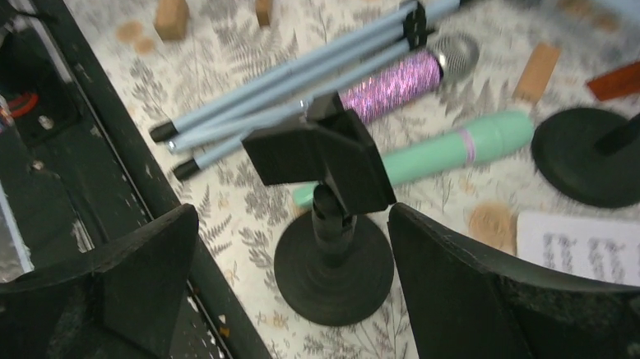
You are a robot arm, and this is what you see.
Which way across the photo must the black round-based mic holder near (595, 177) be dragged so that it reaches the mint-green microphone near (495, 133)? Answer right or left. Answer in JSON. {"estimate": "left"}
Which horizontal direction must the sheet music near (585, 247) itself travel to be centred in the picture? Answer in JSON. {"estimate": "left"}
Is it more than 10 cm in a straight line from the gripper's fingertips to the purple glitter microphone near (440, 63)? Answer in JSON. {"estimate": true}
